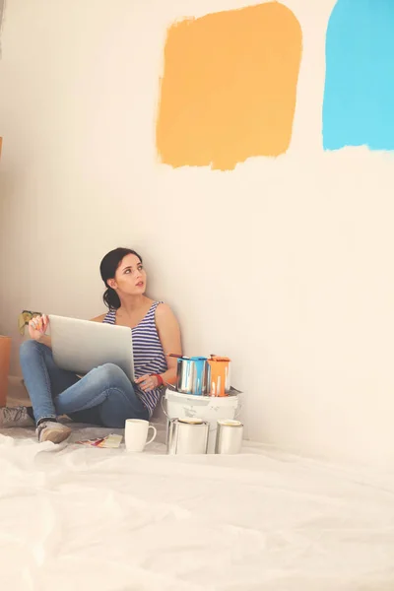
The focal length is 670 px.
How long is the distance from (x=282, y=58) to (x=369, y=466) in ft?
5.15

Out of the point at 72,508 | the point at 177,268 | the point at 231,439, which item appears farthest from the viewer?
the point at 177,268

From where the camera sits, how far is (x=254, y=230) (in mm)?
2656

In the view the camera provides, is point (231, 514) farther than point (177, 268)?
No

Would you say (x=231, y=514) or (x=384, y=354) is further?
(x=384, y=354)

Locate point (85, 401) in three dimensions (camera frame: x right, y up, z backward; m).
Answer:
(-0.42, -0.40, -2.52)

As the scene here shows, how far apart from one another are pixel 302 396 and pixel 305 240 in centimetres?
58

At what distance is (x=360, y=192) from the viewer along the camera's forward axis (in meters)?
2.38

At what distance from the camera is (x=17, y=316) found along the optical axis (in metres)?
3.54

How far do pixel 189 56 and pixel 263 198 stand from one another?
30.1 inches

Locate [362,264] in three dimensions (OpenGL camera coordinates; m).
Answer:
(0.59, 0.11, -2.36)

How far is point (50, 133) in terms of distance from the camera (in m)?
3.43

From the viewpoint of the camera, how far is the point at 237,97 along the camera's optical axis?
2729 millimetres

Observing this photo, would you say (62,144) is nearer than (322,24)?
No

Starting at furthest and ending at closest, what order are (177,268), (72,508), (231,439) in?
(177,268)
(231,439)
(72,508)

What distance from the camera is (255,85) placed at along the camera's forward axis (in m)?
2.68

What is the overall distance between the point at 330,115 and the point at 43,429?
1.54 meters

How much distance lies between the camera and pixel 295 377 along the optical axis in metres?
2.51

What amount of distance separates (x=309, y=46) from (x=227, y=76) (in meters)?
0.39

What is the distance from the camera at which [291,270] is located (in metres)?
2.54

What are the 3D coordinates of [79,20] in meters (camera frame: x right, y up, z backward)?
(-0.59, 1.38, -3.34)

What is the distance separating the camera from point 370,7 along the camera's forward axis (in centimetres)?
239

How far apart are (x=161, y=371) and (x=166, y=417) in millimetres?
255
